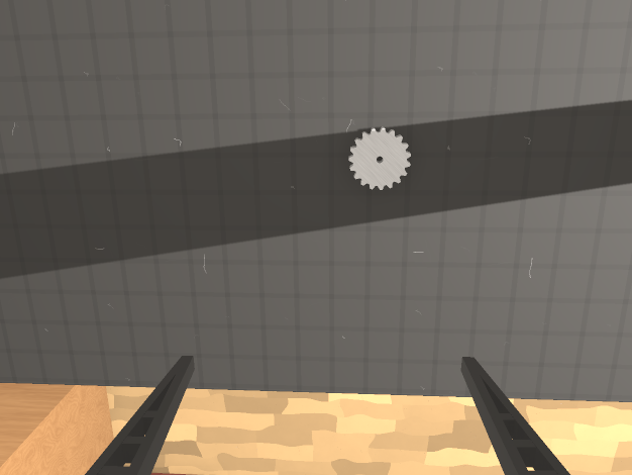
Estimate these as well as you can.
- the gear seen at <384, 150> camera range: 39.4 cm
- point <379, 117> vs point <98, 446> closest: Point <379, 117>
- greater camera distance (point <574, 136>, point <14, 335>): Point <14, 335>
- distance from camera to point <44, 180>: 43.2 cm
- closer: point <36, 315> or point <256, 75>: Point <256, 75>
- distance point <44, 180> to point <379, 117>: 28.2 cm
